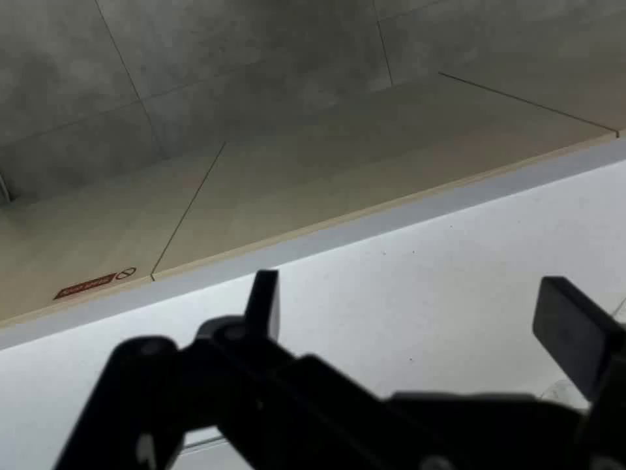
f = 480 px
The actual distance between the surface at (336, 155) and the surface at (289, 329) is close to 335 mm.
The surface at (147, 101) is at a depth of 1202 mm.
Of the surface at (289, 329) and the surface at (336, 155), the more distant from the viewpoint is the surface at (336, 155).
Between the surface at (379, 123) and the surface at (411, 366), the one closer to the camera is the surface at (411, 366).
